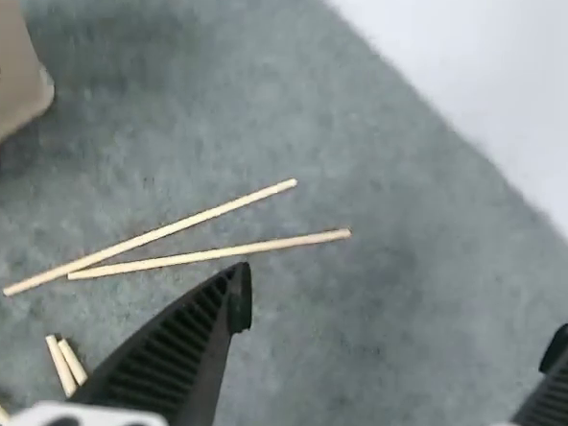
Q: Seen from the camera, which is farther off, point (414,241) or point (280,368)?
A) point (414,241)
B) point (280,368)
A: A) point (414,241)
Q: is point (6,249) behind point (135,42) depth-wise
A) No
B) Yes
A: A) No
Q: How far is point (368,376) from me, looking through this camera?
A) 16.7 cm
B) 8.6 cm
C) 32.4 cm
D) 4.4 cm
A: C) 32.4 cm
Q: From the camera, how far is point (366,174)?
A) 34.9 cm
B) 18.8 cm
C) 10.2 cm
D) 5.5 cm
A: A) 34.9 cm
